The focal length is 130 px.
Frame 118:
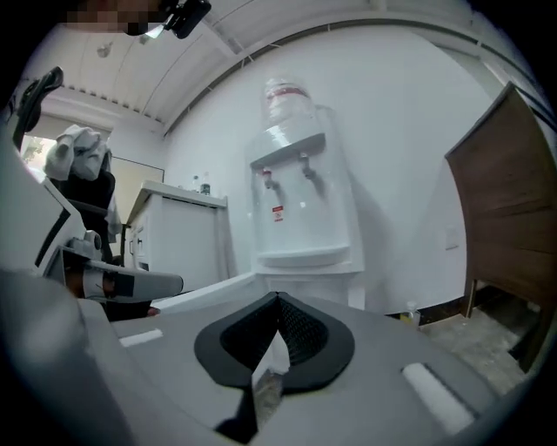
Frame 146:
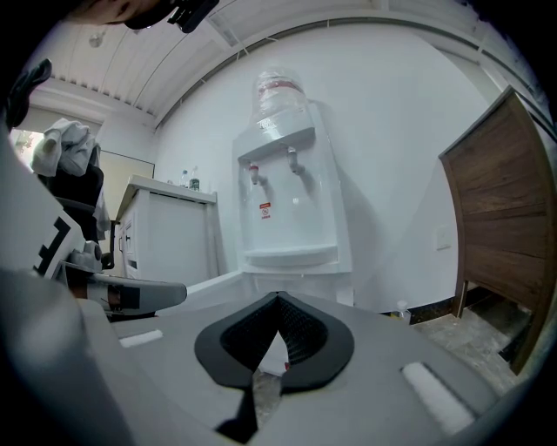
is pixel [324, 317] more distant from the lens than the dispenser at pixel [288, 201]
No
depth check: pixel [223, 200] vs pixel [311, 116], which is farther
Pixel [223, 200]
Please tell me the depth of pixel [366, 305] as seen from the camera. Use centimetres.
44.7cm
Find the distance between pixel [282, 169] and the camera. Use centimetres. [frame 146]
34.0cm
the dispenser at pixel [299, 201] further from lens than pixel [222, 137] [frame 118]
No
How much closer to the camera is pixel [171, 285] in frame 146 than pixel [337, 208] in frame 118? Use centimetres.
17.1cm
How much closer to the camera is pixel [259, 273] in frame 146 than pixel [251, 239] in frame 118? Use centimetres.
4.9cm
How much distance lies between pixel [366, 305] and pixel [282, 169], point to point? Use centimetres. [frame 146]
62.4cm
